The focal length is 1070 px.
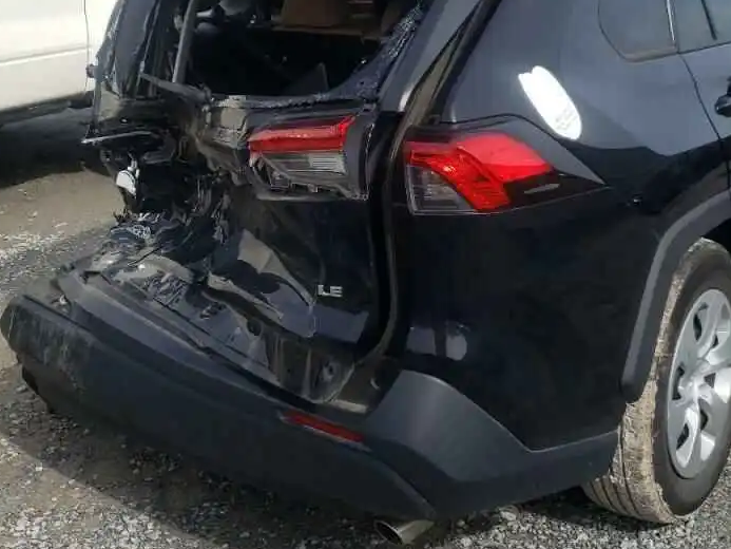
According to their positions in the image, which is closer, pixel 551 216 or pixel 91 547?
pixel 551 216

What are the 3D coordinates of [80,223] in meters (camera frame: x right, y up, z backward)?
(-1.42, 0.26, -5.39)

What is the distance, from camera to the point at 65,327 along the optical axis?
2.89m

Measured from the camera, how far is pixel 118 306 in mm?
2840

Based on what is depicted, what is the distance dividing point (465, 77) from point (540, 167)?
24cm

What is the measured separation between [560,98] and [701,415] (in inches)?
43.1

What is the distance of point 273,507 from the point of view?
302cm

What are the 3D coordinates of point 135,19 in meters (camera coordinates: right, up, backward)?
(-0.69, 0.76, -3.20)

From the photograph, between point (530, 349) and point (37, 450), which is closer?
point (530, 349)

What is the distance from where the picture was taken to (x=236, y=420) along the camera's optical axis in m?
2.49

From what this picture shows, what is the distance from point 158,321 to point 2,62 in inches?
129

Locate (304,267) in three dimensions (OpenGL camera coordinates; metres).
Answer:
(-0.14, 0.02, -2.47)

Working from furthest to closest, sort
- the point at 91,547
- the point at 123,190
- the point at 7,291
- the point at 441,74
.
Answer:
the point at 7,291
the point at 123,190
the point at 91,547
the point at 441,74

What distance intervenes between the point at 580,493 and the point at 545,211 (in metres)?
1.05

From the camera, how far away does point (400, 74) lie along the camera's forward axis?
2209 millimetres

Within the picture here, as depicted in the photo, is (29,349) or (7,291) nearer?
(29,349)

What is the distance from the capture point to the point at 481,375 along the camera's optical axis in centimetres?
227

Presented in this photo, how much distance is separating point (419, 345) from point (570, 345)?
0.34 m

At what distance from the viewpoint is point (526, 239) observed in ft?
7.32

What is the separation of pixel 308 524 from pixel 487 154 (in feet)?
4.14

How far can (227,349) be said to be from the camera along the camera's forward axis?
8.44 ft

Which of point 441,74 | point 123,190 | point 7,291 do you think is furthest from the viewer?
point 7,291

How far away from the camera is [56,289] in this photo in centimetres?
305
